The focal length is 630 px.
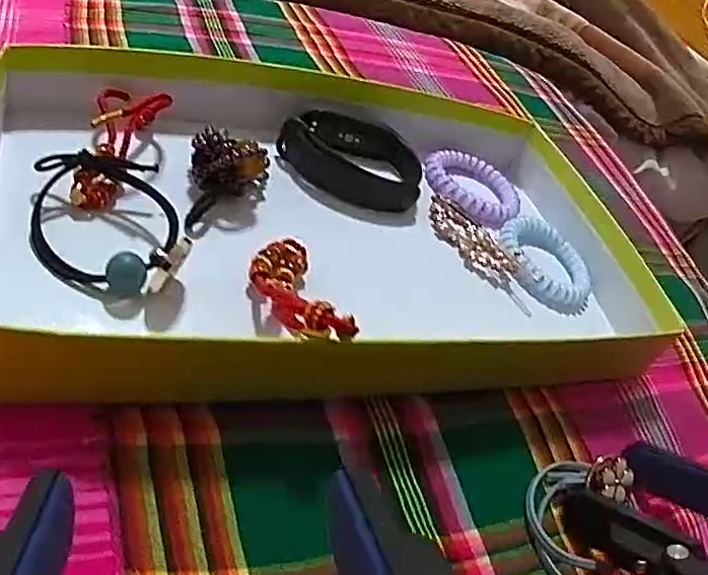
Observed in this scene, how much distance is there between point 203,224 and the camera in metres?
0.220

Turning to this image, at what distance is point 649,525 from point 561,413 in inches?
2.62

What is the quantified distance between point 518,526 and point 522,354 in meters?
0.056

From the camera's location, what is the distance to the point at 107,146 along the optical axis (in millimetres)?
210

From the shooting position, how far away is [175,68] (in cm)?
24.6

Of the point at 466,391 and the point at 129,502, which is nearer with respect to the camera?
the point at 129,502

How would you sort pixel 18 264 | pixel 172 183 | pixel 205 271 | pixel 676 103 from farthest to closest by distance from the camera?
pixel 676 103, pixel 172 183, pixel 205 271, pixel 18 264

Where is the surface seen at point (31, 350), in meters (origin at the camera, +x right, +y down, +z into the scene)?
(-0.074, 0.014, 0.130)

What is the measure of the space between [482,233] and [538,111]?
0.214 meters

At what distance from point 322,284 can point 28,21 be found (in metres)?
0.224

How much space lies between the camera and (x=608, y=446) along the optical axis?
0.233 meters

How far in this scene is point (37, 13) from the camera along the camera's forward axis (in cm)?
29.3

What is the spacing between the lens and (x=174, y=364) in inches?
5.91

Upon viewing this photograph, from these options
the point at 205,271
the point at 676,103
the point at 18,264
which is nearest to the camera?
the point at 18,264

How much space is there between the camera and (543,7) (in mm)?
1026

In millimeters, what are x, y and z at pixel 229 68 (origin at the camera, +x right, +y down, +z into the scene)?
(-50, -96, 256)

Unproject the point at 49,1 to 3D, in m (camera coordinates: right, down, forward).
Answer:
(-0.167, -0.171, 0.305)

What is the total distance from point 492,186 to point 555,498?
0.176 meters

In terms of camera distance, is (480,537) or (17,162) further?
(17,162)

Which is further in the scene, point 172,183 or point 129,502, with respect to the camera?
point 172,183

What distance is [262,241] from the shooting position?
22.6 cm

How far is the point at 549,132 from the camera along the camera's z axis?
16.91 inches

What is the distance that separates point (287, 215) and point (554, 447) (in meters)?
0.135
